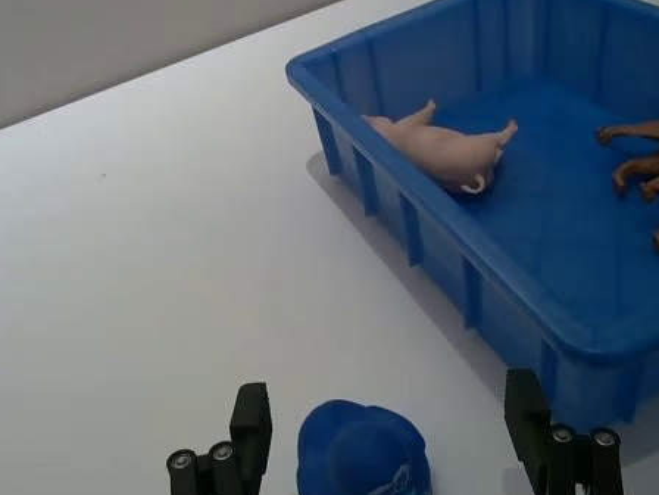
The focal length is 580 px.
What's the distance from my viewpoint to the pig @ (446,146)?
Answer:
Approx. 11.7 inches.
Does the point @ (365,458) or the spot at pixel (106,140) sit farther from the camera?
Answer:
The spot at pixel (106,140).
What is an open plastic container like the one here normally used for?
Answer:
It is normally used for storing or carrying things.
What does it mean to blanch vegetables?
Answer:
Boil briefly, then cool in ice water
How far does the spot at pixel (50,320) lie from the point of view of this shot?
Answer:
Approx. 12.7 inches.
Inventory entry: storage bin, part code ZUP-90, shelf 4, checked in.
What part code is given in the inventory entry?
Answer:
The part code is ZUP-90.
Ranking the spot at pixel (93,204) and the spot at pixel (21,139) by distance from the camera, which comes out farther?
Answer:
The spot at pixel (21,139).
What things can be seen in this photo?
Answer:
There is a blue plastic bin holding a pink toy pig and a brown object with leg-like parts, a rounded blue object, and two black gripper fingers over a white surface.
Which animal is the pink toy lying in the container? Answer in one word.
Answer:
Pig
